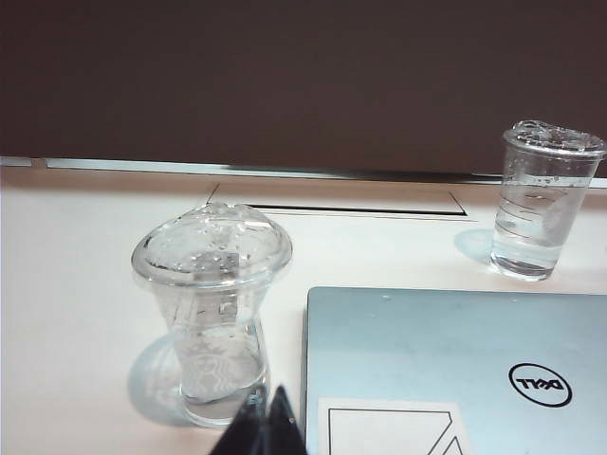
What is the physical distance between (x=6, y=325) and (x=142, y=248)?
8.55 inches

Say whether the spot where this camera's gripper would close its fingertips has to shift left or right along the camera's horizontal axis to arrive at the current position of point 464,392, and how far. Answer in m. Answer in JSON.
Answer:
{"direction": "right", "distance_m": 0.112}

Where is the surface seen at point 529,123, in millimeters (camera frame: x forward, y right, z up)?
(460, 232, 112)

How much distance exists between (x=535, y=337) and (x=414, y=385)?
0.393 ft

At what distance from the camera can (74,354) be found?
34.2 centimetres

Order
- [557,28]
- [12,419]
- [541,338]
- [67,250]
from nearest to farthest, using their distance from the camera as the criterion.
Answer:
1. [12,419]
2. [541,338]
3. [67,250]
4. [557,28]

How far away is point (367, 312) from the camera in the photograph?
1.209 feet

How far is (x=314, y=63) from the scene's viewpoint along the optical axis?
2.111 feet

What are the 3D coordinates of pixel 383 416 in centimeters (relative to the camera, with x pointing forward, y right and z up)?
(27.2, 4.5, -11.8)

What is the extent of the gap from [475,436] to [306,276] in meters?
0.23

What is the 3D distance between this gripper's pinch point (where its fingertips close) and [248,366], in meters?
0.18

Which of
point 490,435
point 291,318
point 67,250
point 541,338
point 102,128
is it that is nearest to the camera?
point 490,435

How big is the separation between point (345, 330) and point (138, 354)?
0.544 ft

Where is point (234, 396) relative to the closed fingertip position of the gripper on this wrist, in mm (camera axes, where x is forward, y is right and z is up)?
(177, -39, -68)

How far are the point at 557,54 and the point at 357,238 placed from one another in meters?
0.41

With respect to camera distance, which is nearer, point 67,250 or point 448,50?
point 67,250

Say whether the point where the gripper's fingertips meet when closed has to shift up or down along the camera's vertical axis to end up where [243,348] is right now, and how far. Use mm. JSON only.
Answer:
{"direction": "down", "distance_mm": 34}

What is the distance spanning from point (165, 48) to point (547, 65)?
1.851 ft

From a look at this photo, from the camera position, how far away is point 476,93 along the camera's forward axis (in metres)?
0.66

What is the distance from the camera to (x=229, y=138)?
2.311ft

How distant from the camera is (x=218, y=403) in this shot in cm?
27.2

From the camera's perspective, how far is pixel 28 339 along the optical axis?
35.5 cm

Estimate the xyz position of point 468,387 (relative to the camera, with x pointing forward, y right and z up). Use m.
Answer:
(0.297, 0.107, -0.109)

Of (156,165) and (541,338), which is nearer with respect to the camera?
(541,338)

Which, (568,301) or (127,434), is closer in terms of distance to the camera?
(127,434)

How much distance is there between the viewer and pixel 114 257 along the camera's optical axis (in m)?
0.48

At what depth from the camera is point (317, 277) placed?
45.6 cm
